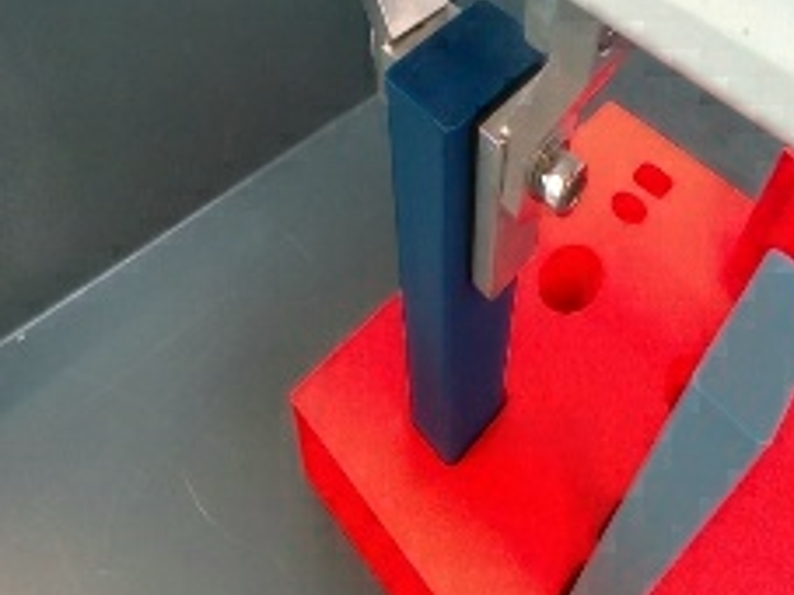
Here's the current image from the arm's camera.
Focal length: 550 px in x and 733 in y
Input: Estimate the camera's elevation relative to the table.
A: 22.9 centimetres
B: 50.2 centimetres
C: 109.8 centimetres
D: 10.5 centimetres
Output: A: 22.9 centimetres
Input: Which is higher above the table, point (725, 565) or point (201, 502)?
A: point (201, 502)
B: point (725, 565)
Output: B: point (725, 565)
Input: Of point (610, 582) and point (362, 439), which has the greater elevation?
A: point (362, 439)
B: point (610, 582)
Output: B: point (610, 582)
